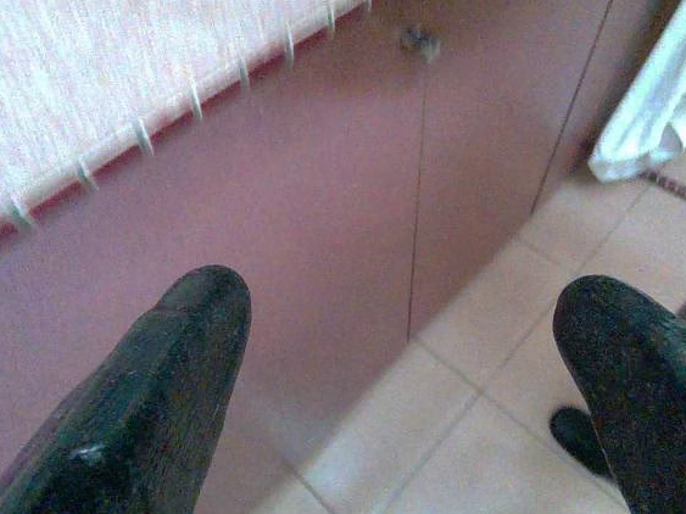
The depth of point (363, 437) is 752 mm.
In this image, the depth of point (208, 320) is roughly 81 mm.
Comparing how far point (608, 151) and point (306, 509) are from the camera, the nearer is point (306, 509).
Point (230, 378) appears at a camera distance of 94 mm.
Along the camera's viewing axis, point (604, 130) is 830 mm out.
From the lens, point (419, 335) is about 828 mm away.
